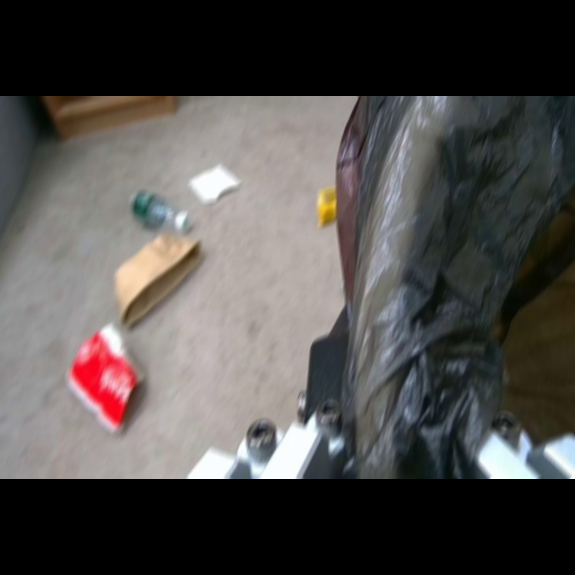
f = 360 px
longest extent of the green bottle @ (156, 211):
16.3 centimetres
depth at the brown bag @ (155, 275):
71.1 centimetres
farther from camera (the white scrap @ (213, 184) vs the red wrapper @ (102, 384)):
the white scrap
